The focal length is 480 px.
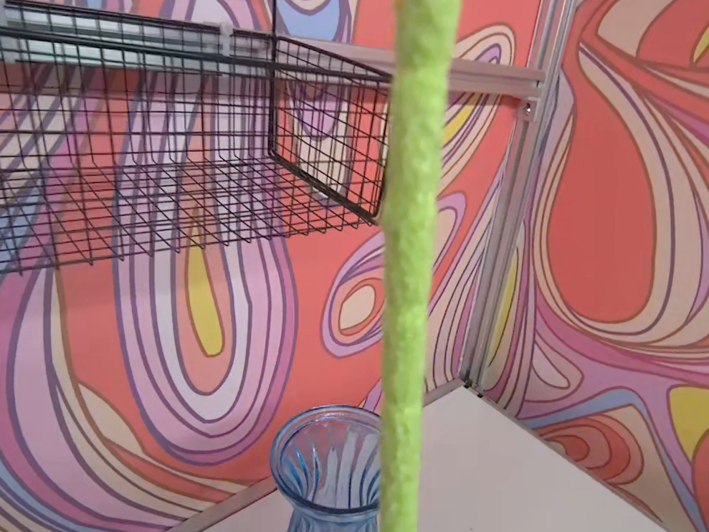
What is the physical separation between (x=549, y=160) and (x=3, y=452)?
69.3 cm

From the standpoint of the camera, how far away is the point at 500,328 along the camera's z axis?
795mm

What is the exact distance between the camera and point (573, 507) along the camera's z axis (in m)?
0.574

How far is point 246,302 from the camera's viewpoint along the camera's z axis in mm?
521

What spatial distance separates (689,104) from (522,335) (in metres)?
0.372

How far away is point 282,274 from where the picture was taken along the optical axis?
53.8 cm

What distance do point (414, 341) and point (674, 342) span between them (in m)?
0.652

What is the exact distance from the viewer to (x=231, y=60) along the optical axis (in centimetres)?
37.4

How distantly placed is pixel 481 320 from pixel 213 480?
0.472m

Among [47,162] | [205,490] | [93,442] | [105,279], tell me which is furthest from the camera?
[205,490]

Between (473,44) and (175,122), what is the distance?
0.362 meters

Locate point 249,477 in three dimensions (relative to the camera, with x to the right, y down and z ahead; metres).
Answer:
(-0.130, 0.250, 0.595)

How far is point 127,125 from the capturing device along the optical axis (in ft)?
1.326

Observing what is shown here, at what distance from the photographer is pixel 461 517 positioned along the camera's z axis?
553 millimetres

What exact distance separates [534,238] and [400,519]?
0.703 meters

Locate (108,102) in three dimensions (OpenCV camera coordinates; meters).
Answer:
(-0.182, -0.112, 0.390)

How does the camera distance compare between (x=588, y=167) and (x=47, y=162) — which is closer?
(x=47, y=162)

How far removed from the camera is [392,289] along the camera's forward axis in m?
0.064

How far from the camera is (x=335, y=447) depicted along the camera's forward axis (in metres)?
0.372

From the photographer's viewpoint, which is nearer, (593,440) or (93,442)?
(93,442)

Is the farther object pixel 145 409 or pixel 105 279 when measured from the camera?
pixel 145 409

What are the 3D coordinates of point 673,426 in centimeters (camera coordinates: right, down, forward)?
(42.2, 19.8, 58.6)

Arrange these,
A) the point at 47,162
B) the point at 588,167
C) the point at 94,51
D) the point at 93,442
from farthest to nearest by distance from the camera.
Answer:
the point at 588,167 > the point at 93,442 > the point at 47,162 > the point at 94,51
